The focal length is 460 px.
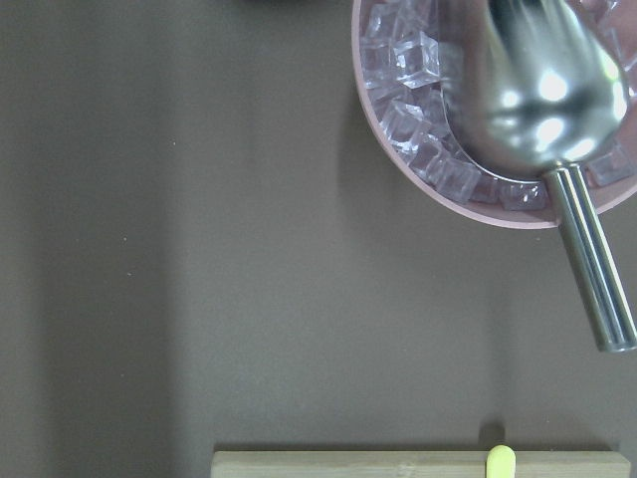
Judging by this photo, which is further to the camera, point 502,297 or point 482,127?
point 502,297

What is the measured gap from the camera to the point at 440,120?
0.897ft

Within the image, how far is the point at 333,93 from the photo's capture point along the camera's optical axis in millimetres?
324

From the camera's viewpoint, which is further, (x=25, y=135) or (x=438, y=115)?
(x=25, y=135)

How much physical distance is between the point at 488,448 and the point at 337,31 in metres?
0.337

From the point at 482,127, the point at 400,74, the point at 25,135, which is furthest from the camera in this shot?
the point at 25,135

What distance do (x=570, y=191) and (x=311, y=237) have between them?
16.8 cm

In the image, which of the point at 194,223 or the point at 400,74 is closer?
the point at 400,74

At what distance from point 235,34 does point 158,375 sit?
0.248 meters

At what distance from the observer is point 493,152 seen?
0.822 feet

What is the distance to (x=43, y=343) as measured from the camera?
12.80 inches

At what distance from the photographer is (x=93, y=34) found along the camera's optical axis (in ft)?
1.001

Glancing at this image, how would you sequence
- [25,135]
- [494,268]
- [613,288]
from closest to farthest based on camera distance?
[613,288] → [25,135] → [494,268]

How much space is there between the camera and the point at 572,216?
0.236m

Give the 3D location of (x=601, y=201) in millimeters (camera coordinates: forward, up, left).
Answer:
(260, 20, -159)

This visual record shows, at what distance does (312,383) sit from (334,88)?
21.7cm

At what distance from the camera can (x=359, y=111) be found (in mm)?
327

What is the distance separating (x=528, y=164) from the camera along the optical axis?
0.245 meters

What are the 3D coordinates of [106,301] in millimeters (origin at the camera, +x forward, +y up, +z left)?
(326, -45, 151)

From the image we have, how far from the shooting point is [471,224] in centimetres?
34.4

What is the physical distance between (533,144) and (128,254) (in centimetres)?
26.6

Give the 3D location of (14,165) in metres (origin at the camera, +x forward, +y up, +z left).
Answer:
(0.310, 0.048, 0.206)

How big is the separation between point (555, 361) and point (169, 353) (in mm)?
297
